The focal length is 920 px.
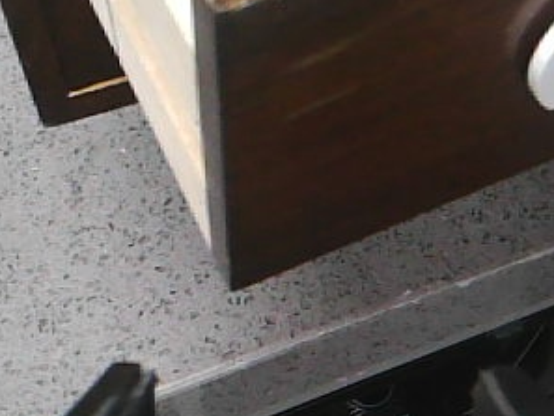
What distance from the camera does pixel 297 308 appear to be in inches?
11.75

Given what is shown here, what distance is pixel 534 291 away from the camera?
0.32m

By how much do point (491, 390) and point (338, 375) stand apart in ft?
0.70

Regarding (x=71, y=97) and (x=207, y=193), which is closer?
(x=207, y=193)

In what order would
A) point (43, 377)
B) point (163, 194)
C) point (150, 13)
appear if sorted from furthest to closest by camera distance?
point (163, 194) > point (43, 377) > point (150, 13)

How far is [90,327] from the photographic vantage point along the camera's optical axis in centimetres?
29.5

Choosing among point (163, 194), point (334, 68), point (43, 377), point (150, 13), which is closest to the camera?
point (334, 68)

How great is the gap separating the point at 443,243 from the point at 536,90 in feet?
0.51

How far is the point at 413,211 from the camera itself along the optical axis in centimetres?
18.2

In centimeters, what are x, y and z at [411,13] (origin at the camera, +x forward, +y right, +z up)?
(13.4, 2.0, 2.9)

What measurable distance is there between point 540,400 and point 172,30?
3.15 inches

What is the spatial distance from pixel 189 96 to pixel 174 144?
0.095 feet

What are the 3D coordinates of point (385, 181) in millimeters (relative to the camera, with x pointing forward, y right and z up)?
(168, 20, 5)

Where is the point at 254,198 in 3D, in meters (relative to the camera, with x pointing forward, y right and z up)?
(0.155, -0.004, 0.002)

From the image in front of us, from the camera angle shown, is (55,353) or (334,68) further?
(55,353)

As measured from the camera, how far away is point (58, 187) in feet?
1.07

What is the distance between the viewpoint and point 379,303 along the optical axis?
297 mm

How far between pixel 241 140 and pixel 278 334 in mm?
160

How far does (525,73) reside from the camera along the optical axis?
0.16 metres

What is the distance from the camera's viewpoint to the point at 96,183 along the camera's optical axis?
327mm

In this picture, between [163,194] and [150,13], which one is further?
[163,194]

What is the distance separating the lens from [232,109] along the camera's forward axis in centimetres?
13.5

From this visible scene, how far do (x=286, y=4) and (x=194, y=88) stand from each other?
2.7 cm
